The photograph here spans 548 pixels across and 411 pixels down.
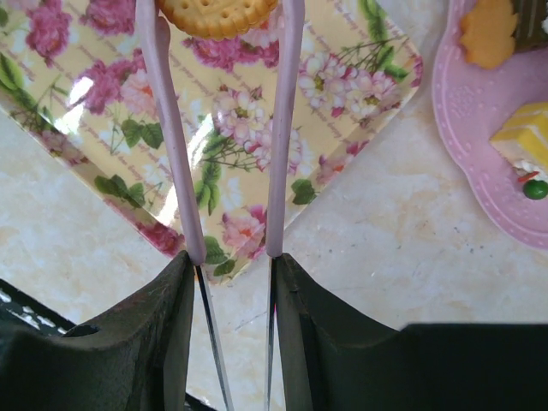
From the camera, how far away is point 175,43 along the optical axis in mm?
241

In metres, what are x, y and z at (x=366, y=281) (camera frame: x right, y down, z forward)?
(0.068, 0.057, 0.281)

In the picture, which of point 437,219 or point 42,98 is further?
point 437,219

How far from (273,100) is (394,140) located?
90mm

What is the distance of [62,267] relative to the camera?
0.864 ft

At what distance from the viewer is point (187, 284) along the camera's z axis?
0.112 meters

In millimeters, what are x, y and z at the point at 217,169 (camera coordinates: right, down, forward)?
(-40, -25, 257)

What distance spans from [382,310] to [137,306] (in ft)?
0.774

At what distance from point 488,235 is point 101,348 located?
29.8 cm

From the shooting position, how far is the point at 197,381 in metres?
0.284

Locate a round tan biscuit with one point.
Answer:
[215,13]

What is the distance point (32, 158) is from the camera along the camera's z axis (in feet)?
0.823

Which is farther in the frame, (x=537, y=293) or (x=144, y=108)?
(x=537, y=293)

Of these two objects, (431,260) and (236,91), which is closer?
(236,91)

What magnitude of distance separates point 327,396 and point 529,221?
260 millimetres

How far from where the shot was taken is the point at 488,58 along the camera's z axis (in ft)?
0.804

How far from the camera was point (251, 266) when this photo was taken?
0.897 ft

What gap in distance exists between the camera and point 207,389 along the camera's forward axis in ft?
0.935
